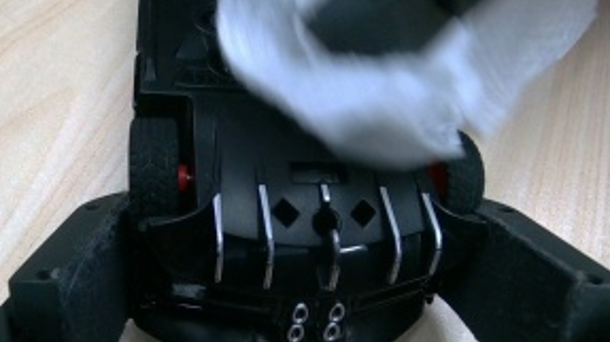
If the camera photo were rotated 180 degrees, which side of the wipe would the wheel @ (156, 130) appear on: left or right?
right

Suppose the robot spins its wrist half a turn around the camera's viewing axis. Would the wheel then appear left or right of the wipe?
right

